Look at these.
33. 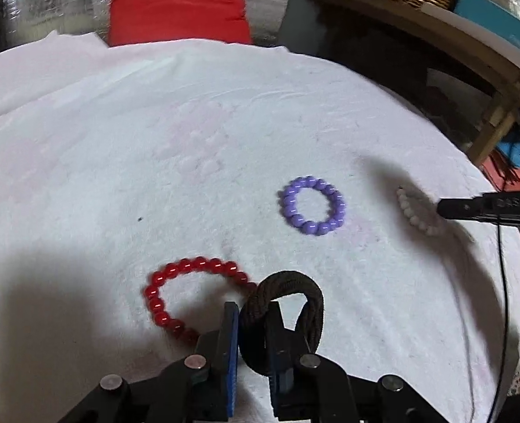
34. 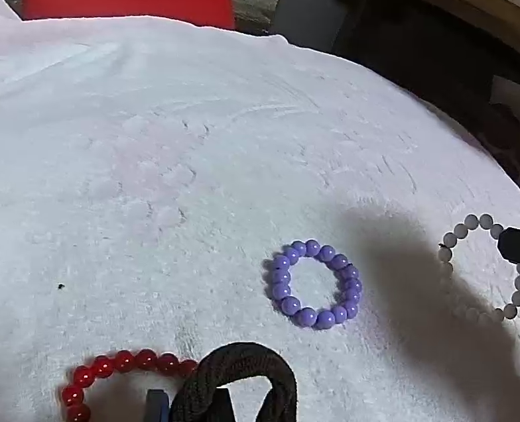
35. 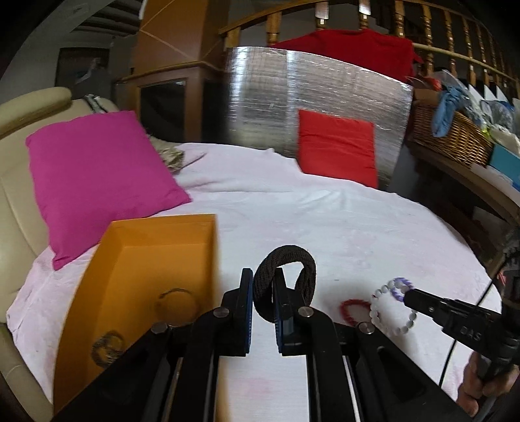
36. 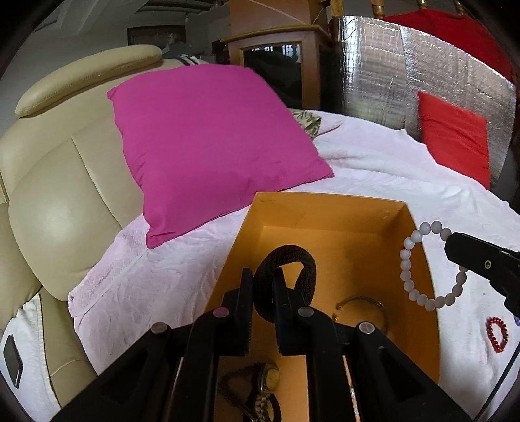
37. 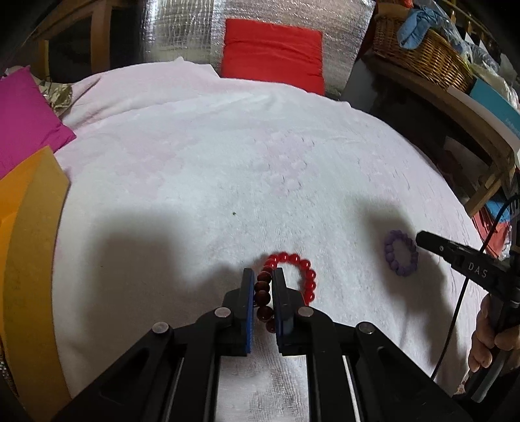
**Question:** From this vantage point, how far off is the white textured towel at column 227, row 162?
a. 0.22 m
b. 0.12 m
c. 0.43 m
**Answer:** a

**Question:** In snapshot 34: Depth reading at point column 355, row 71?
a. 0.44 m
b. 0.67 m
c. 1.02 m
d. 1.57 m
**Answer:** b

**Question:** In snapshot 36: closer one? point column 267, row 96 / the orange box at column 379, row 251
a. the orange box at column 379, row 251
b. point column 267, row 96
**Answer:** a

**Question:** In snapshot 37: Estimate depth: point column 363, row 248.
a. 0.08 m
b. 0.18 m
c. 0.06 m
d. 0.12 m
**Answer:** b

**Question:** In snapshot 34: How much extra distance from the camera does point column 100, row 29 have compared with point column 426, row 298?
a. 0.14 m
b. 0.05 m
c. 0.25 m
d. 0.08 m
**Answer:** c

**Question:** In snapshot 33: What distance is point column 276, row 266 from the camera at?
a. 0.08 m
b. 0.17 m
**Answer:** b

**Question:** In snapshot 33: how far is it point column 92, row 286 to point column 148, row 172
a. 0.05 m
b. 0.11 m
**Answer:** b

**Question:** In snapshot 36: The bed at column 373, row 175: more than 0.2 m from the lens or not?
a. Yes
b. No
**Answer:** a

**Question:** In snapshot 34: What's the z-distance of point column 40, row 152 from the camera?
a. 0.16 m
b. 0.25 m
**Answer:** b

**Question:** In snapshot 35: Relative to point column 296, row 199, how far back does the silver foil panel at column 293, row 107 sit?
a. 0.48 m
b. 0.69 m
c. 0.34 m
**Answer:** c

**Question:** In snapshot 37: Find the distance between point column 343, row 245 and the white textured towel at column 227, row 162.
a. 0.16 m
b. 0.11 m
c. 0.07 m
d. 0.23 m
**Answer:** a

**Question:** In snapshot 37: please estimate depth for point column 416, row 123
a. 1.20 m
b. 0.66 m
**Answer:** b

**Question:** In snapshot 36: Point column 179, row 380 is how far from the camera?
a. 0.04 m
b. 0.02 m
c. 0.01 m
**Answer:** a

